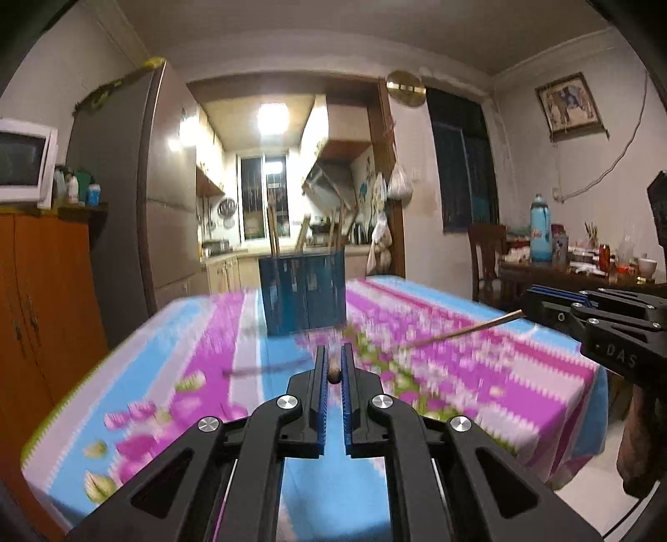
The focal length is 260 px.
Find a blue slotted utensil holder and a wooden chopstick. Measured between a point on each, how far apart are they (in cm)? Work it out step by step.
Blue slotted utensil holder: at (304, 292), depth ≈ 42.1 cm
Wooden chopstick: at (334, 374), depth ≈ 11.8 cm
Offset across the image ≈ 5.4 cm
Depth offset = 42.1 − 11.8 = 30.3 cm
Straight-line distance = √(offset across the image² + depth offset²) = √(5.4² + 30.3²) = 30.8 cm
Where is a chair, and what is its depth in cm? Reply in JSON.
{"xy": [486, 259], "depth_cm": 184.9}
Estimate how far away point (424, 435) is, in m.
0.063
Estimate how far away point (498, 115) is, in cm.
176.2
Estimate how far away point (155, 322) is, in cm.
51.9
